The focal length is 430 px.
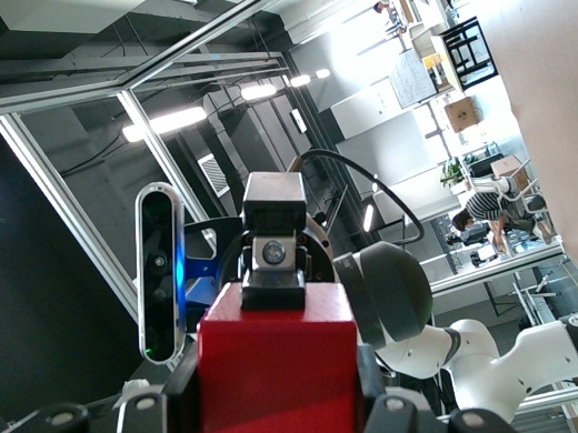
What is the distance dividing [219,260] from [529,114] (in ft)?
3.474

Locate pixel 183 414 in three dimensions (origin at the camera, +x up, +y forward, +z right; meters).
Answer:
(-0.058, 0.127, -0.030)

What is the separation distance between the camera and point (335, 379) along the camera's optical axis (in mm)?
137

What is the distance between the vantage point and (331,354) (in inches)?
5.36

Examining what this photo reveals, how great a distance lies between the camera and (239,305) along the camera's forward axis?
15.2 centimetres

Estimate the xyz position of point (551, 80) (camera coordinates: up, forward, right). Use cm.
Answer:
(25.9, 78.2, 50.0)

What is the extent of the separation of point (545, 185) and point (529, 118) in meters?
0.255

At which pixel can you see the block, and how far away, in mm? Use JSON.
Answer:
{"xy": [278, 388], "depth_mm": 138}

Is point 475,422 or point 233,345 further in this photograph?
point 233,345

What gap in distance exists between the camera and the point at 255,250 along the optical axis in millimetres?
157

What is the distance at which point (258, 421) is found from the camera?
0.139 metres

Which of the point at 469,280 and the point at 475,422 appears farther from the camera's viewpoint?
the point at 469,280

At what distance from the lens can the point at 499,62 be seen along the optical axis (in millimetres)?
1169

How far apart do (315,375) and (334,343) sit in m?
0.012

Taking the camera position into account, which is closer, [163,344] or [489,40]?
[163,344]

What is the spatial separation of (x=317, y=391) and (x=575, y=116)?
81.9 cm

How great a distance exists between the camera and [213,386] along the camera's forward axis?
139 millimetres

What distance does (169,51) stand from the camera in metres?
1.563
